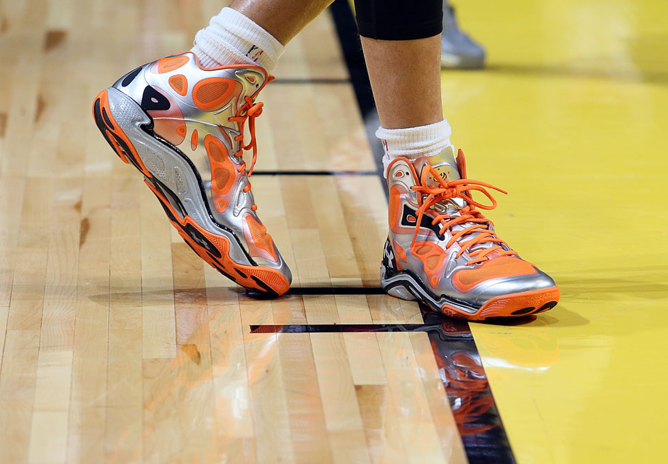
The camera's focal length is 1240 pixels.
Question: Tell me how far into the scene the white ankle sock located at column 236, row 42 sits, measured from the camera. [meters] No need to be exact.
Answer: The white ankle sock located at column 236, row 42 sits about 1.4 m away.

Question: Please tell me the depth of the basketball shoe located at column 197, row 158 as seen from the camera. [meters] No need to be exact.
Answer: The depth is 1.4 m.

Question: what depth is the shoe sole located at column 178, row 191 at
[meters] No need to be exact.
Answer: 1.4 m from the camera.

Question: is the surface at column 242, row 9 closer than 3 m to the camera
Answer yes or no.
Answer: yes

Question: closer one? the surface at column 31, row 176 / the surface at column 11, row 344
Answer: The surface at column 11, row 344 is nearer the lens.

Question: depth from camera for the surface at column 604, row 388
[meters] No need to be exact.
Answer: 1.3 m from the camera.

